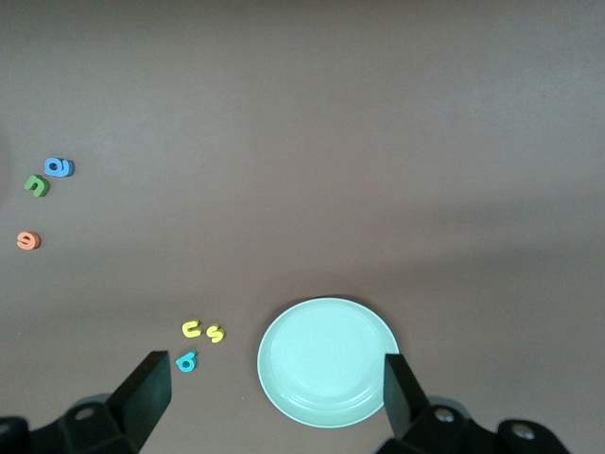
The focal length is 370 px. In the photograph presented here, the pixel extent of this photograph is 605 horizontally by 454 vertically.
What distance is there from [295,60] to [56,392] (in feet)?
1.973

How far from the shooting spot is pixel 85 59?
0.468 meters

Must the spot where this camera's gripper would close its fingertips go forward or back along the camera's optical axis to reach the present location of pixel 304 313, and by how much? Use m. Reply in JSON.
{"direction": "forward", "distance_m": 0.350}

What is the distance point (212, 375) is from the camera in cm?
54.3

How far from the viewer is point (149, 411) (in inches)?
5.08

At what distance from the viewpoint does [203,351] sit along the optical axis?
1.760ft

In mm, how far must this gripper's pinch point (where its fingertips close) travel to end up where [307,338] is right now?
372

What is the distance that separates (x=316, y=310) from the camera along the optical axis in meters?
0.512

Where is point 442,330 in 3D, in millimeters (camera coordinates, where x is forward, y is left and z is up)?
(518, -196, -145)

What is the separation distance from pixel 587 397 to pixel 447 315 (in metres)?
0.245

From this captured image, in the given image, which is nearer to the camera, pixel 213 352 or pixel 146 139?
pixel 146 139

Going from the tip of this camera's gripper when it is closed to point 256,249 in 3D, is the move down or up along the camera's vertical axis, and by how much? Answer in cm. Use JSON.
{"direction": "up", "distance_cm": 3.1}

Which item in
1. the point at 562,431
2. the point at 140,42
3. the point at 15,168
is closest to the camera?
the point at 140,42

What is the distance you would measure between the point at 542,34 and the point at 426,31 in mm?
141

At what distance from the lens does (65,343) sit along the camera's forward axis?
542mm

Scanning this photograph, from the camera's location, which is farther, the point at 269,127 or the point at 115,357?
the point at 115,357

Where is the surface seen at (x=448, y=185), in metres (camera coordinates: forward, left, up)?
(0.482, -0.190, 0.056)

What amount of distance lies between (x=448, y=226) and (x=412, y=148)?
11.5cm

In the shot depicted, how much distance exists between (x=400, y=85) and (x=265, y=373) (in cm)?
42.7

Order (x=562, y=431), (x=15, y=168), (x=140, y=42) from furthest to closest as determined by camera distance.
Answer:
1. (x=562, y=431)
2. (x=15, y=168)
3. (x=140, y=42)

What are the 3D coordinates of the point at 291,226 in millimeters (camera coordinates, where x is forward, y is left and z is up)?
(499, 18, 3)

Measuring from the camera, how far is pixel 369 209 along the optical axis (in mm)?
491

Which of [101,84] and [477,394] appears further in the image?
[477,394]

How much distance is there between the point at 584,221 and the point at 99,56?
0.674 metres

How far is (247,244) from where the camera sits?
0.505 meters

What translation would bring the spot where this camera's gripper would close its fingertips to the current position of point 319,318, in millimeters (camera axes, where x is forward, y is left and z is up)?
(352, -32, -67)

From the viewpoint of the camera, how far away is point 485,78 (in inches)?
18.00
